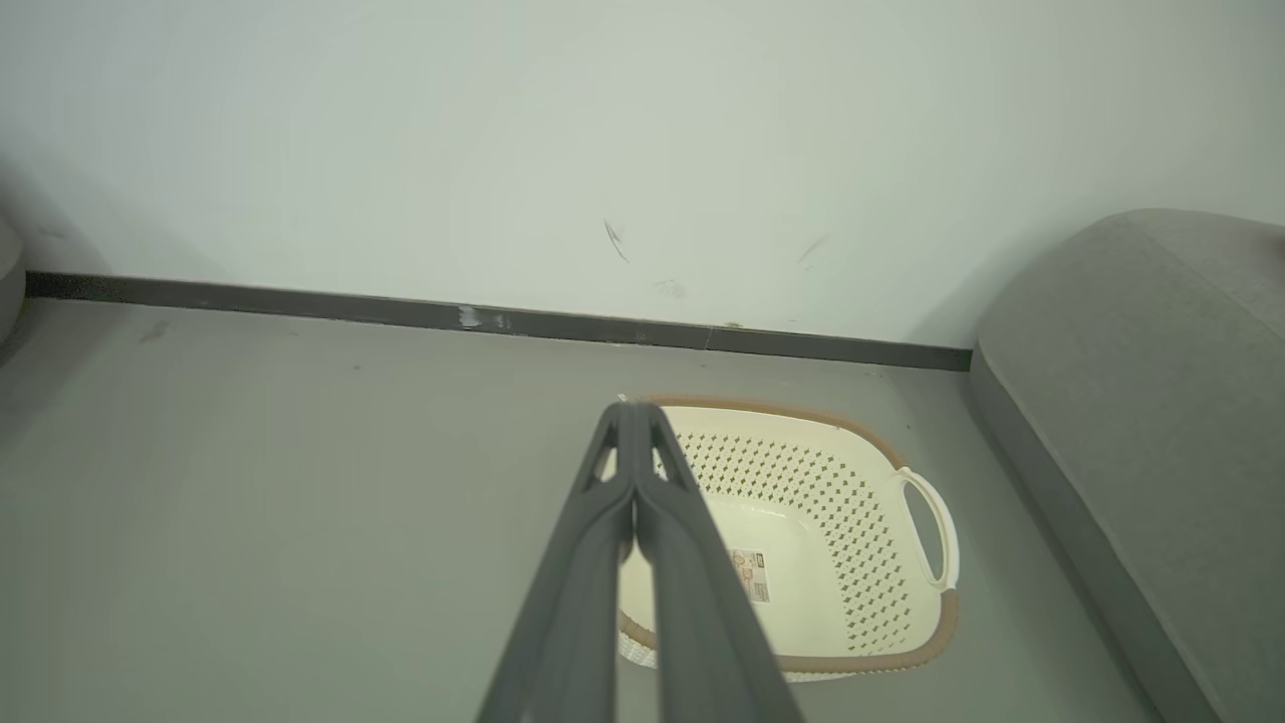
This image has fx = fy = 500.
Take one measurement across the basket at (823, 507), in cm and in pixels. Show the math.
Physical span ≈ 23.3 cm
Opposite edges: (775, 409), (903, 667)
Span in the image = √((903 − 775)² + (667 − 409)²) = 288 px
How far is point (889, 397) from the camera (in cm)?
76.2
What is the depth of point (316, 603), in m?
0.46
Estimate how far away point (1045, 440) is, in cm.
57.0
